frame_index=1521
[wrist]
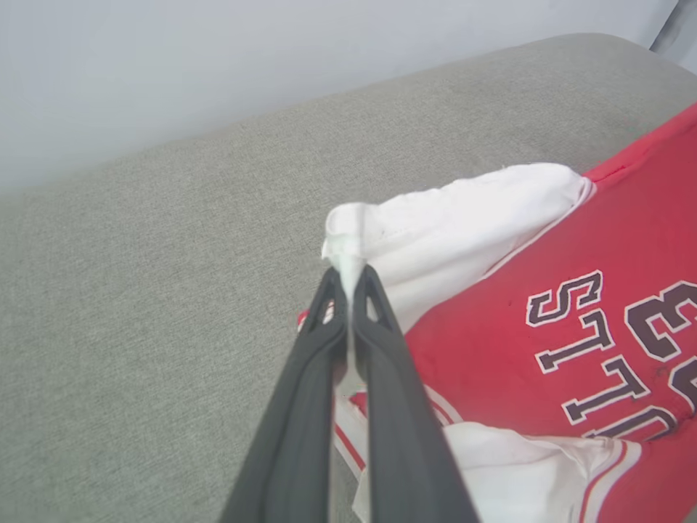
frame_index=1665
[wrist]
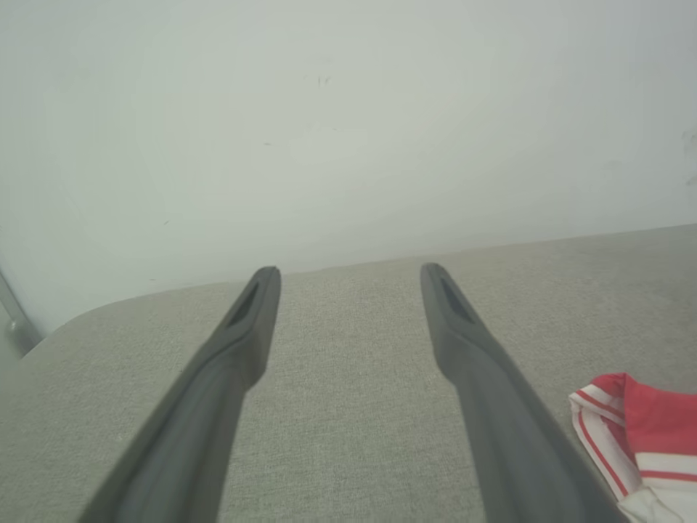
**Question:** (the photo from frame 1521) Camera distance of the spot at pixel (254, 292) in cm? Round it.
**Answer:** The depth is 27 centimeters.

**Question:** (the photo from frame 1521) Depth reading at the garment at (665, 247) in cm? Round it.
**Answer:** I'd say 28 centimeters.

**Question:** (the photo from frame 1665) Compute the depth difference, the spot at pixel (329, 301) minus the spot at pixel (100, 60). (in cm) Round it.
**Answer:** -13 centimeters, approximately.

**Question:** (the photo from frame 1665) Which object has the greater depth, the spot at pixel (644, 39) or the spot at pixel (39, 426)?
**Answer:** The farther one is the spot at pixel (644, 39).

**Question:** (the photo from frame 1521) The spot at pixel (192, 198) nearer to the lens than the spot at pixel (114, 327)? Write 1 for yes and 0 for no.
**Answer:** 0

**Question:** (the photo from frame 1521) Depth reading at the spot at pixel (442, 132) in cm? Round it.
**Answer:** I'd say 37 centimeters.

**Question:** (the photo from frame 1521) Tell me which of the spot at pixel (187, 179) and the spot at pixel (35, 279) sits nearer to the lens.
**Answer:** It's the spot at pixel (35, 279).

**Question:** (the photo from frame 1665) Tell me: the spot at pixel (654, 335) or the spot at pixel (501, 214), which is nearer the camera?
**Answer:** That would be the spot at pixel (654, 335).

